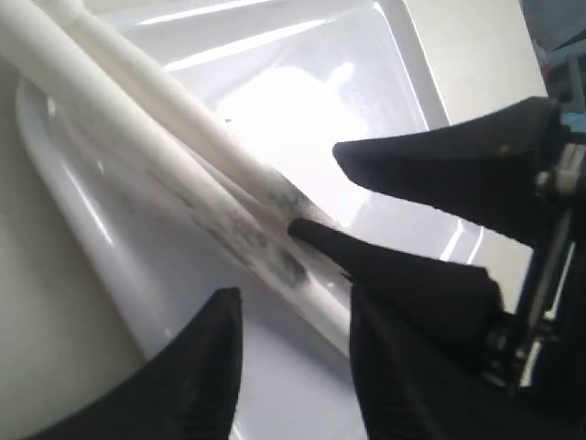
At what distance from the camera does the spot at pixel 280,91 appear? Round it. 21 centimetres
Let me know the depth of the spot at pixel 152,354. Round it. 14 centimetres
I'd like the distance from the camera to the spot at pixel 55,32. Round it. 12 centimetres
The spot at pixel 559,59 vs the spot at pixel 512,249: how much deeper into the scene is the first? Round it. 98 centimetres
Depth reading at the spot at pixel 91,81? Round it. 12 centimetres
